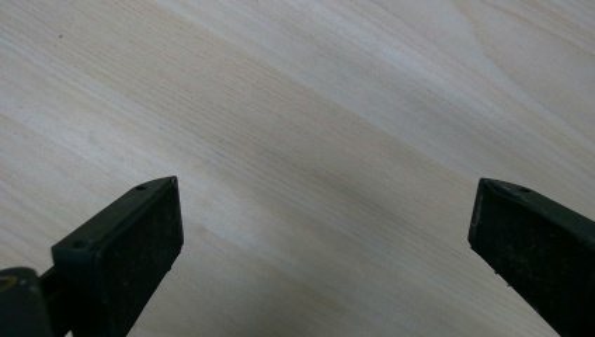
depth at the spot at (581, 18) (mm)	140
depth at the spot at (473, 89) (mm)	143
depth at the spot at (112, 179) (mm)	150
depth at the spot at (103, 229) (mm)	63
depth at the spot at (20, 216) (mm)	153
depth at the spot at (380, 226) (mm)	149
